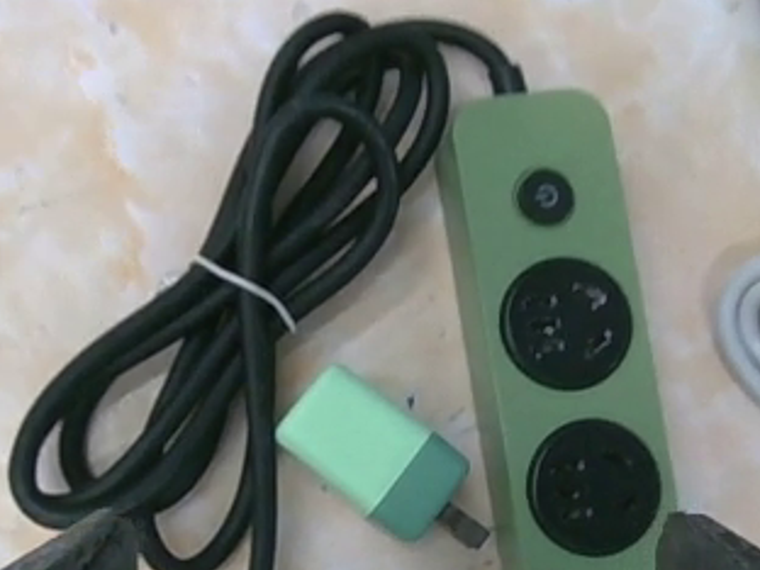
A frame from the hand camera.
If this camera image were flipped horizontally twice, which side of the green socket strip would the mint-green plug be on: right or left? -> Left
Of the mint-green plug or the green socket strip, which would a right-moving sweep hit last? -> The green socket strip
